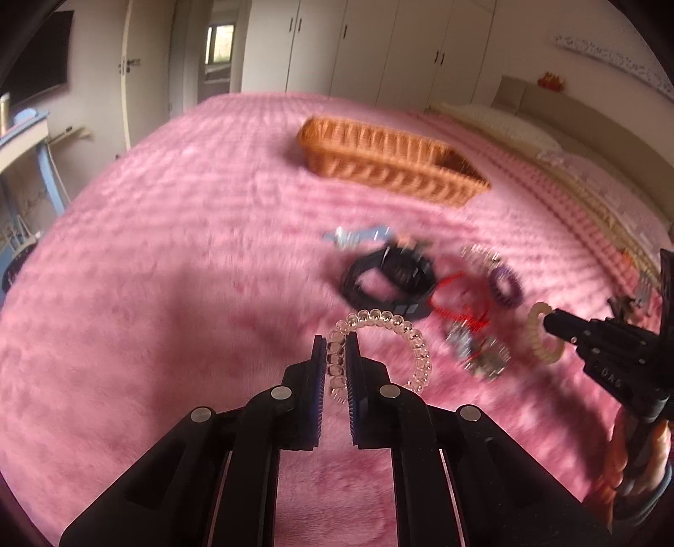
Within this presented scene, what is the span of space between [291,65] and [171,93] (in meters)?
2.399

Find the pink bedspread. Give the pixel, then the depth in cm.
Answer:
(169, 295), 16.9 cm

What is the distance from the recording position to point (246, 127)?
510 millimetres

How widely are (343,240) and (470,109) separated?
1.567 meters

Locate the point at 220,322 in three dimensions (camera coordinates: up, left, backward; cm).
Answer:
(-3.0, 7.9, -16.3)

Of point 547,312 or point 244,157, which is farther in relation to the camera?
point 244,157

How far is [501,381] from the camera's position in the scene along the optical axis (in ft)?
0.538

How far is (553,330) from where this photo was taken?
169 millimetres

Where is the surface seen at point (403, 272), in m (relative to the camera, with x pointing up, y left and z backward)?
(0.005, -0.054, -0.206)

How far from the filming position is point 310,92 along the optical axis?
5.568 ft

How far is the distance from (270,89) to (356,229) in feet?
6.705

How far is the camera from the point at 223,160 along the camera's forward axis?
353 millimetres

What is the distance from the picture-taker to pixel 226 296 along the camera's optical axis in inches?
7.05

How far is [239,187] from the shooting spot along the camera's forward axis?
0.295 m

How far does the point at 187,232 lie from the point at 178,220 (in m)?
0.027

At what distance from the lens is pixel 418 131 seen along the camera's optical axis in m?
0.820

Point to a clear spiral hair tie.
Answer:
(404, 333)

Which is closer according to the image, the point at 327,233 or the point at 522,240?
the point at 327,233

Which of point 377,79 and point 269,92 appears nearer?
point 269,92
